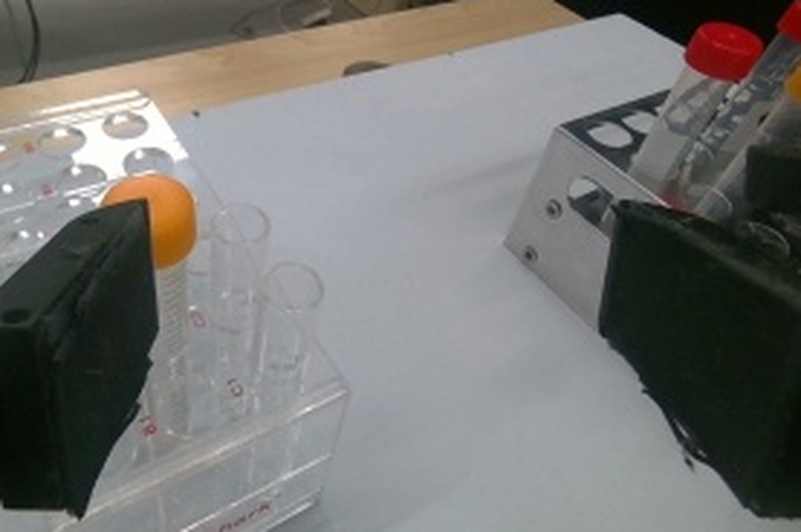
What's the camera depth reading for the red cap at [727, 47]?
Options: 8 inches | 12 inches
8 inches
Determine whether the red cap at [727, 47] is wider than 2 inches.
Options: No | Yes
No
